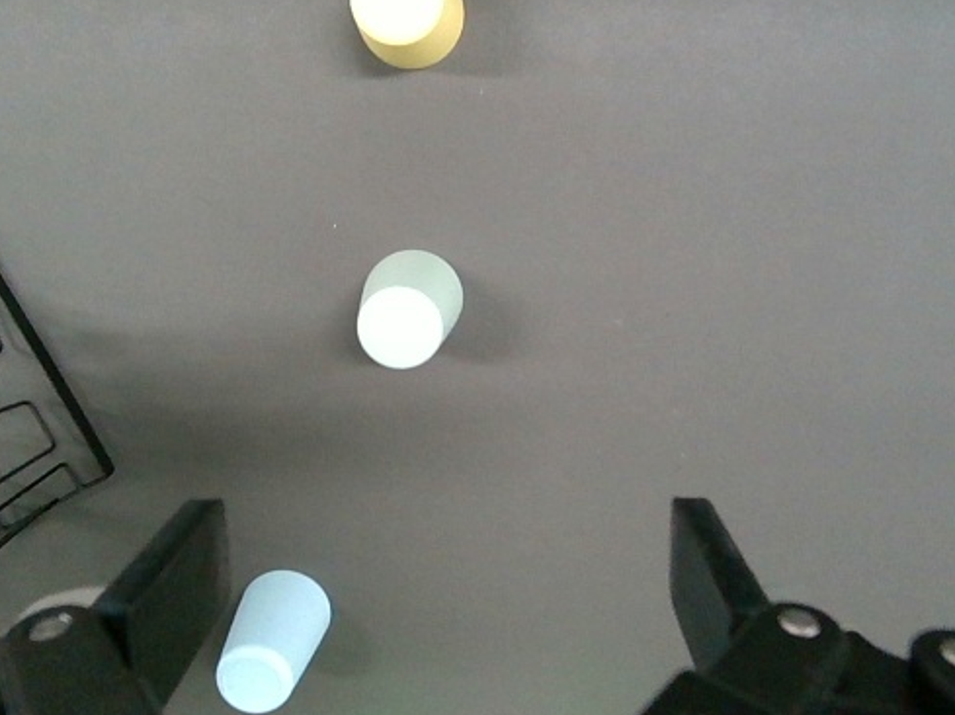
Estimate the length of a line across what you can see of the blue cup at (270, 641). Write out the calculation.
Actual size: about 6.6 cm
Edges: (233, 623), (310, 662)
Apparent size = sqrt((310 - 233)^2 + (662 - 623)^2) = 86 px
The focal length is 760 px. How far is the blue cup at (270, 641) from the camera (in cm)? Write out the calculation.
Distance from the camera = focal length * actual size / apparent size = 760 * 6.6 / 86 = 58.3 cm
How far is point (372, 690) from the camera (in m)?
0.648
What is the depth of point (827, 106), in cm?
55.0
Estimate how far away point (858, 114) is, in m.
0.550
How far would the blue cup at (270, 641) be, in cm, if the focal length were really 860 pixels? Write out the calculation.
Distance from the camera = focal length * actual size / apparent size = 860 * 6.6 / 86 = 66.0 cm
